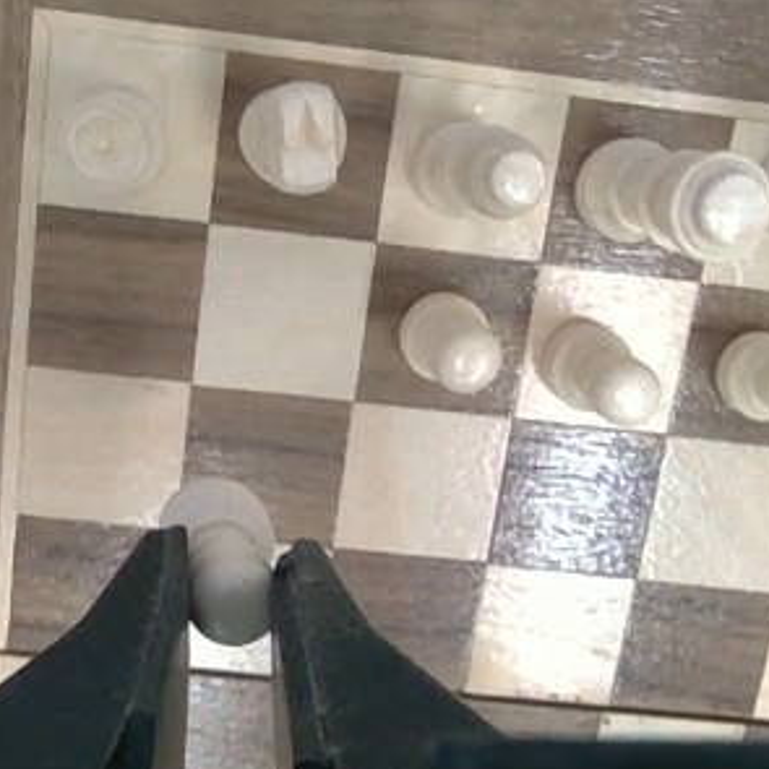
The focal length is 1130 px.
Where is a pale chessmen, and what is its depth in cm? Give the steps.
Pixel: (681, 202)
Edge pixels: (662, 246), (686, 152)
Apparent span = √((686 − 662)² + (246 − 152)²) = 97 px
Actual span ≈ 1.4 cm
Distance = focal length × actual span / apparent span = 1130 × 1.4 / 97 = 16.3 cm
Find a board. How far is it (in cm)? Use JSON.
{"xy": [705, 574], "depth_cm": 22.4}
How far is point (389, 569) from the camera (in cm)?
22.2
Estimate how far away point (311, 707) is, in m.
0.087
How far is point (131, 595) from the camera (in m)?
0.115
